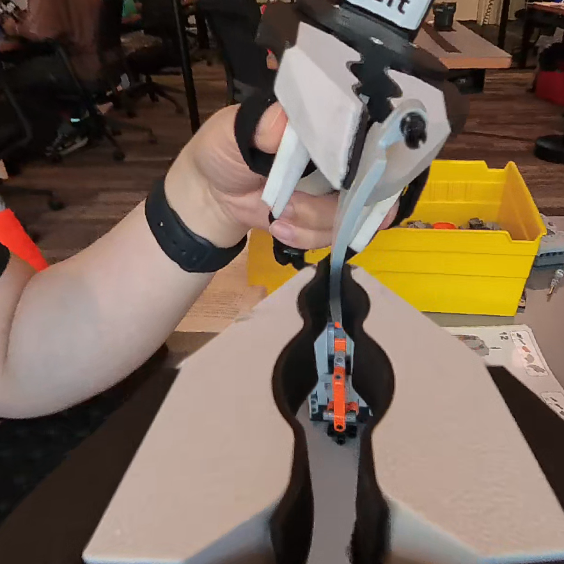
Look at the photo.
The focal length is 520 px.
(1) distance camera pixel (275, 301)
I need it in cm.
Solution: 12 cm.
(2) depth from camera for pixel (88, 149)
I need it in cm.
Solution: 370 cm.
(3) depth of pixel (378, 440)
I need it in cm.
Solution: 8 cm.
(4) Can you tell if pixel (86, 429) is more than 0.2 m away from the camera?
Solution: Yes.
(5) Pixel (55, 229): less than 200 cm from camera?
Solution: No.
